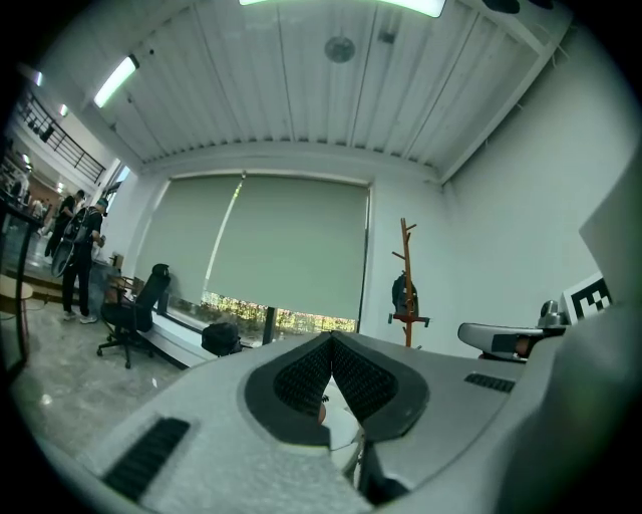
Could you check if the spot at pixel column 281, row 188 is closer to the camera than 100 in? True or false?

True.

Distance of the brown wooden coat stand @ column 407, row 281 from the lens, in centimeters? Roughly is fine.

I'd say 88 cm.

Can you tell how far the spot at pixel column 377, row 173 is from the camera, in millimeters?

1684 mm from the camera.

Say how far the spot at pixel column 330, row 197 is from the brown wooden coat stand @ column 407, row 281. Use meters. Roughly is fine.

Close to 1.34 m.

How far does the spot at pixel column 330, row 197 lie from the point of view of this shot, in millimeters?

1772 mm.

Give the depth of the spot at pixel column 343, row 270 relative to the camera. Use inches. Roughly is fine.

Around 61 in.

